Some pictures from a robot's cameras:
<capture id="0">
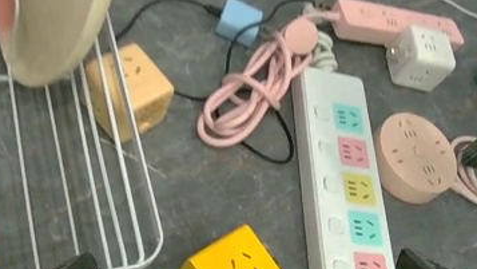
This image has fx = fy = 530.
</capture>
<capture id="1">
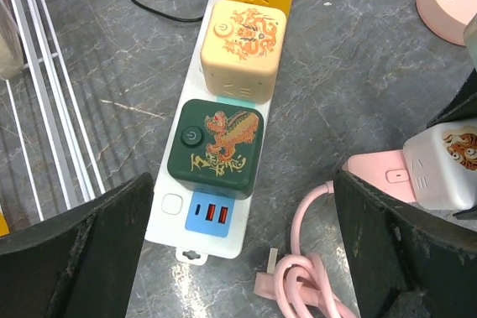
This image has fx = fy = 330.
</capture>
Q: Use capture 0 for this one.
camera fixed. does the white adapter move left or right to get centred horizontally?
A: left
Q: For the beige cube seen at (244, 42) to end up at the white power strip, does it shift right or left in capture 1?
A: left
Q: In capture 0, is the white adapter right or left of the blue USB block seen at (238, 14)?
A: right
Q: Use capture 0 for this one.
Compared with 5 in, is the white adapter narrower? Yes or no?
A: Yes.
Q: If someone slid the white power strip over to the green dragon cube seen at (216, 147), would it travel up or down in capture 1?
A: up
